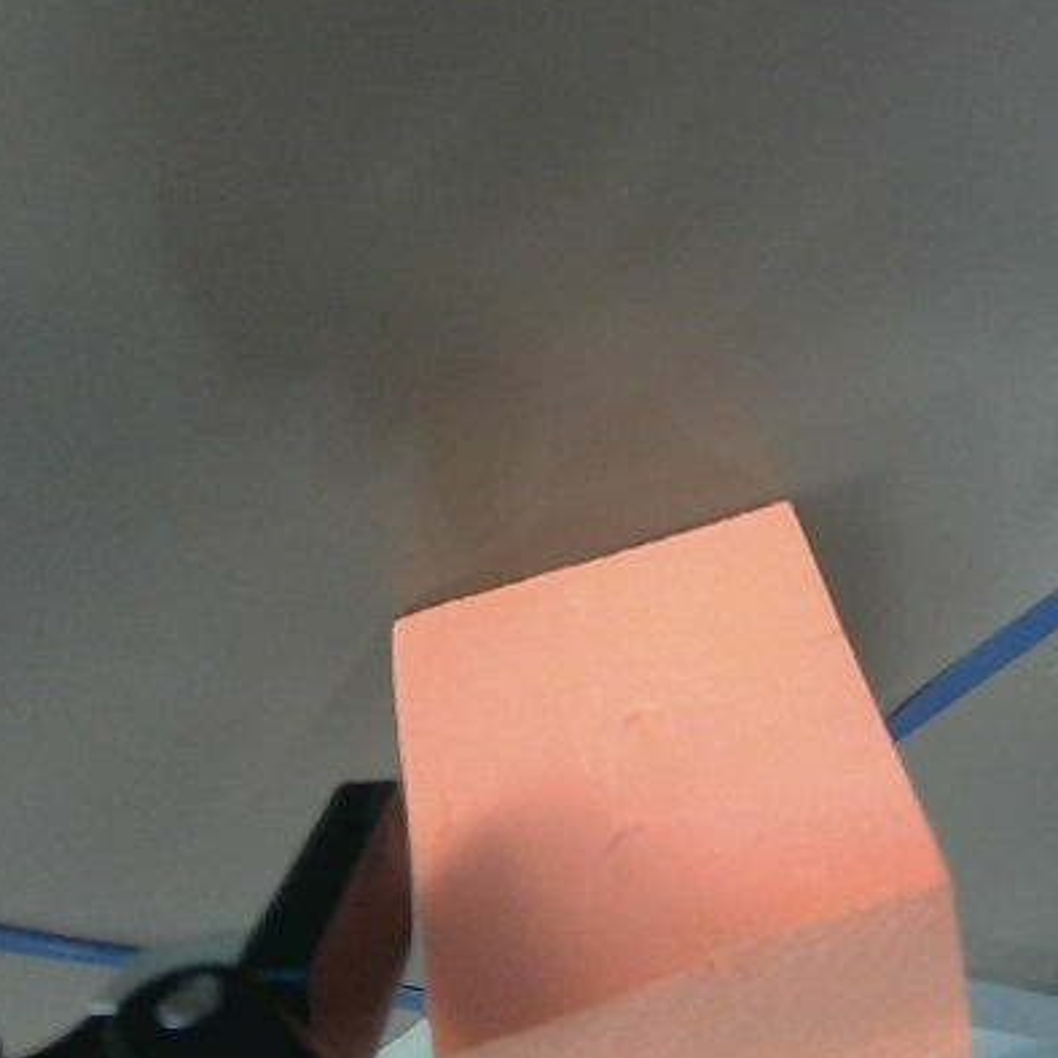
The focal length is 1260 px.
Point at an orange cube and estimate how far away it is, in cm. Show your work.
Position in the image: (686, 887)
Opposite edges: (426, 923), (906, 778)
Size in pixels = √((906 − 426)² + (923 − 778)²) = 501 px
Actual size ≈ 5.9 cm
Depth = focal length × actual size / size in pixels = 1260 × 5.9 / 501 = 14.8 cm
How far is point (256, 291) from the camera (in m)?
0.142
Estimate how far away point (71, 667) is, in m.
0.180
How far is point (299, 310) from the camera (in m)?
0.145
